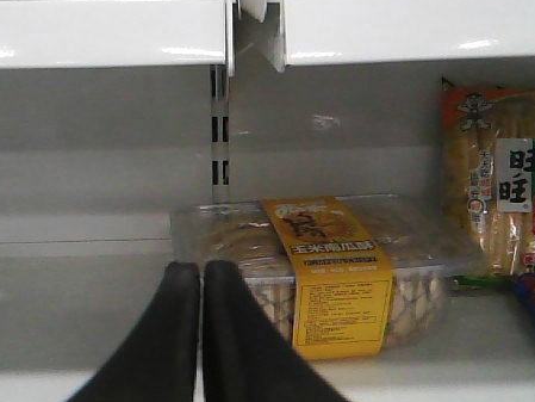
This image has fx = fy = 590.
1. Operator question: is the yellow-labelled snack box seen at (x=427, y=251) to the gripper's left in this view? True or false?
False
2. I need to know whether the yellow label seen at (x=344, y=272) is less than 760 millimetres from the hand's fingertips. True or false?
True
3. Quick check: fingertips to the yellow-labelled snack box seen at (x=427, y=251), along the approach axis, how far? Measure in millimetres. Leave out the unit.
302
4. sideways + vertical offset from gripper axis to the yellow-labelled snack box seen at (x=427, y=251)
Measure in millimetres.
179 to the right and 163 down
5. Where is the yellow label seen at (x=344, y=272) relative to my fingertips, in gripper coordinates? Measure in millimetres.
106 to the right, 162 down and 268 forward
